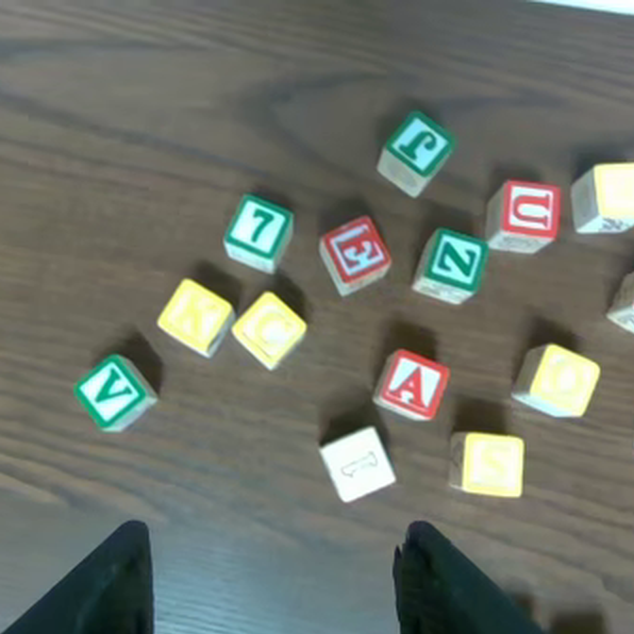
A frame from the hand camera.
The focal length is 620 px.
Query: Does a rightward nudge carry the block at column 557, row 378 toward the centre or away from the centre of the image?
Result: away from the centre
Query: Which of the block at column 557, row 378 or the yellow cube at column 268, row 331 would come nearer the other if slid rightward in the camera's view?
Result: the yellow cube
